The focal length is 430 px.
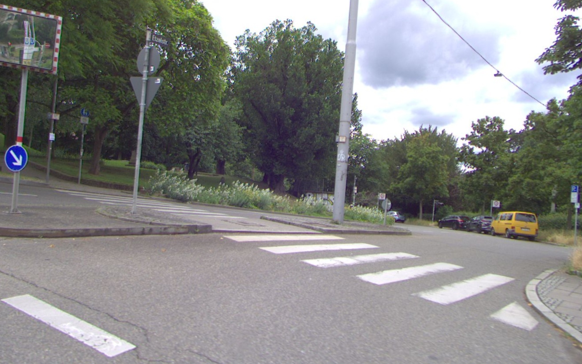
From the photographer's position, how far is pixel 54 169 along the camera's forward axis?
22.0 meters

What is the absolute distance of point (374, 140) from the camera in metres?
49.5

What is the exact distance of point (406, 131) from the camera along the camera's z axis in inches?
2597

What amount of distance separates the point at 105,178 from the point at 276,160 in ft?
54.4

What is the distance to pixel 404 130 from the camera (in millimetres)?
67110

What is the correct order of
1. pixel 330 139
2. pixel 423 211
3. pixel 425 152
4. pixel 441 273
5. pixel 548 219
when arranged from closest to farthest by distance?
pixel 441 273 < pixel 330 139 < pixel 548 219 < pixel 425 152 < pixel 423 211

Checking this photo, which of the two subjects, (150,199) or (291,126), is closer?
(150,199)

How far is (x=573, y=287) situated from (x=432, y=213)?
58.6 meters

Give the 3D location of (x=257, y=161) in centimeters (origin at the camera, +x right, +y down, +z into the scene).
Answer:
(-274, -159, 3525)

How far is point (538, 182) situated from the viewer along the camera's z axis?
31.6 meters

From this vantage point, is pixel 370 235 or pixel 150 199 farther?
pixel 150 199

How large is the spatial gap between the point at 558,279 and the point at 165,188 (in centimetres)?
1485

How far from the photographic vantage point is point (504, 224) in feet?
106

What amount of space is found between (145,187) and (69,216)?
15.8 metres

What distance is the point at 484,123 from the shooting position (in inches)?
1728

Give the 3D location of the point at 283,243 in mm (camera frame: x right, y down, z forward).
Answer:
(-154, 1224, 9020)

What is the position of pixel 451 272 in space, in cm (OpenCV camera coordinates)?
(315, 171, 874)

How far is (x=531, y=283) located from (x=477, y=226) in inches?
1246

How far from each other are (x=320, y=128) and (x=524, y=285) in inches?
993

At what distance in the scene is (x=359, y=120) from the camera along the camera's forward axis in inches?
1525

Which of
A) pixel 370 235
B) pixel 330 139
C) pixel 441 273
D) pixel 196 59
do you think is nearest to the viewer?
pixel 441 273

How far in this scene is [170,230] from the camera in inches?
314

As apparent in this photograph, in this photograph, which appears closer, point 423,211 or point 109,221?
point 109,221
